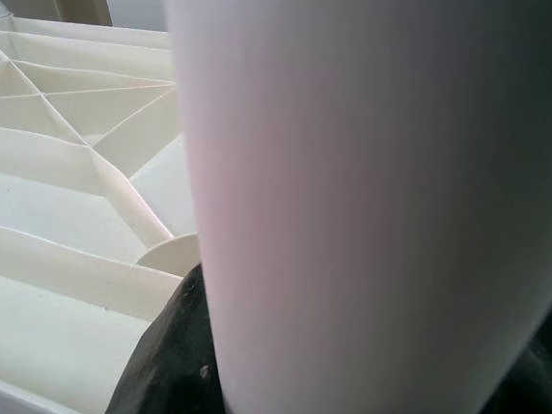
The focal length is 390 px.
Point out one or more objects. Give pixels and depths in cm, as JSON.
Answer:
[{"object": "leg", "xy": [380, 216], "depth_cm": 4.8}]

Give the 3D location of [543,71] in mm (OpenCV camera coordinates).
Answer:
(28, -14, 39)

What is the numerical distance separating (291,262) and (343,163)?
0.053ft

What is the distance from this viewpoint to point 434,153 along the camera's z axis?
0.143ft

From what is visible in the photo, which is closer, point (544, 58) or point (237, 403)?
point (544, 58)

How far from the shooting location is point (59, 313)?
113 mm

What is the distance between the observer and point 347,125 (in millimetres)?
44

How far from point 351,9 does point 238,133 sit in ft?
0.065

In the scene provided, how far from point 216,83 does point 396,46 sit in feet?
0.073

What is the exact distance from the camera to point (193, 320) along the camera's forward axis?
0.210 feet

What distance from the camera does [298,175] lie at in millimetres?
48

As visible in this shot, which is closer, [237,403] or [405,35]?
[405,35]

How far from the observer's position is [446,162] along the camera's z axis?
44mm

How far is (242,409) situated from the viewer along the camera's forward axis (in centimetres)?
6.0

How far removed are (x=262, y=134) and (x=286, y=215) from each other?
0.011 metres

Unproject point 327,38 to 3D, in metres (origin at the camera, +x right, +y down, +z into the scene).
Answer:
(0.005, -0.018, 0.041)

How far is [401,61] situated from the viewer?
0.040 m
